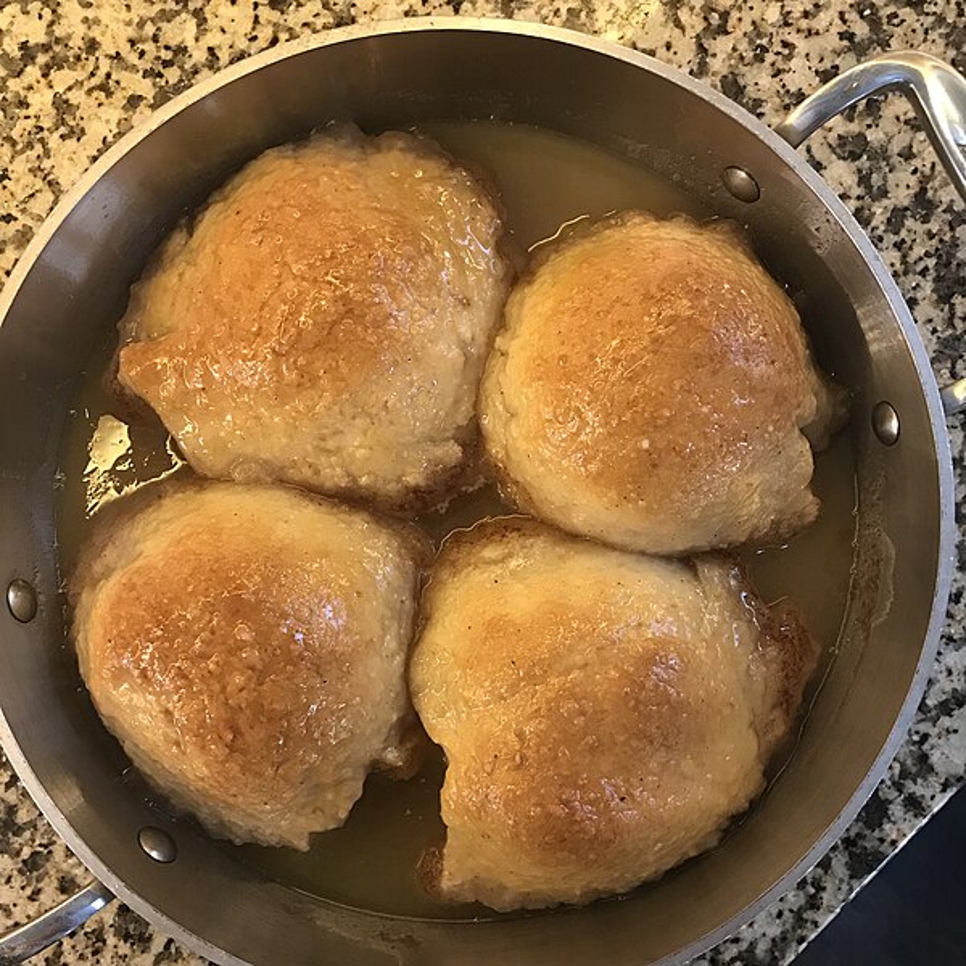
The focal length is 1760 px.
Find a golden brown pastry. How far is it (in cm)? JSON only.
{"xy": [591, 710], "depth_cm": 48.4}
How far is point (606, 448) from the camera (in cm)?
48.9
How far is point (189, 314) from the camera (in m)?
0.51
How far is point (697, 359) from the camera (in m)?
0.48
